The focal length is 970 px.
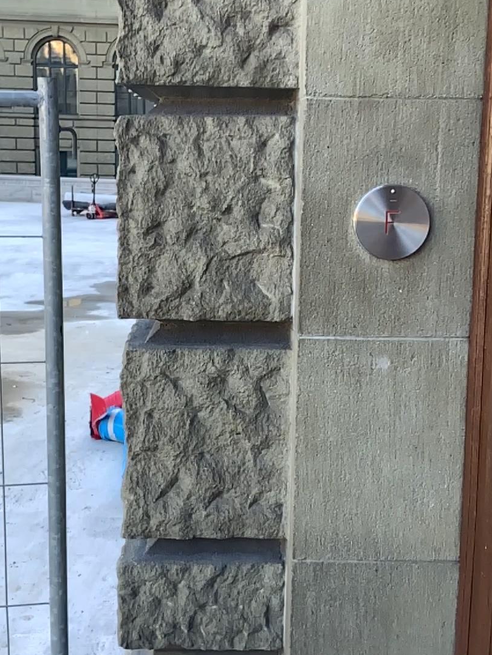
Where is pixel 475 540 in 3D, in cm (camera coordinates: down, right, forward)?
(46, 49, 210)

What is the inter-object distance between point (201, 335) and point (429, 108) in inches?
27.6

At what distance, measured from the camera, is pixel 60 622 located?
2.43 meters

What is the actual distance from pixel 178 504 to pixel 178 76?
3.12 feet

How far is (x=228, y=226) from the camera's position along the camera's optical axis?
6.85 ft

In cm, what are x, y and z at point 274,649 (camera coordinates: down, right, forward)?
(76, 7, 231)

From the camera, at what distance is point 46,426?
7.54 ft

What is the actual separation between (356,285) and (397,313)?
0.35 feet

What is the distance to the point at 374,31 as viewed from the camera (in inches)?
77.0

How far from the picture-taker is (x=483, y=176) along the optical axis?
2004 mm

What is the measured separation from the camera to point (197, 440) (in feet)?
7.16

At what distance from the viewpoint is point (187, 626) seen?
2278 mm

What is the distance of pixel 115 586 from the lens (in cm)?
230

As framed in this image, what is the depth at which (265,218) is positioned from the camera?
2086 millimetres

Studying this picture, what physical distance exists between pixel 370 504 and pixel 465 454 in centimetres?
24

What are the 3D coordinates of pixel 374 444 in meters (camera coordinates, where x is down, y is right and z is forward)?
(0.26, 0.28, 2.12)
